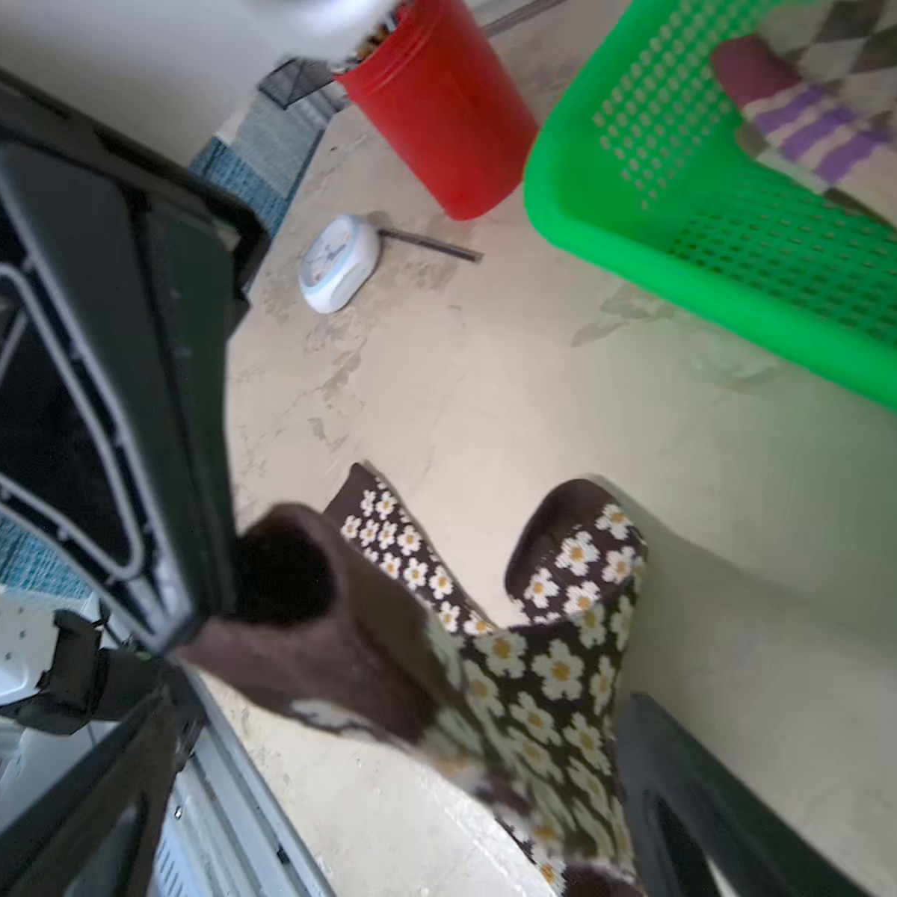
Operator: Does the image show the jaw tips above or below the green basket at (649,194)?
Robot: The jaw tips appear below the green basket at (649,194) in the image.
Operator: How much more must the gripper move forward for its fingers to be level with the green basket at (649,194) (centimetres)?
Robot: Around 28.9 centimetres to go.
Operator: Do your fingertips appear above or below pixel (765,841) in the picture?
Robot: In the picture, the fingertips are above pixel (765,841).
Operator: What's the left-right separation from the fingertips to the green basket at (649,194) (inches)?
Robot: It comes to 6.3 inches to the right.
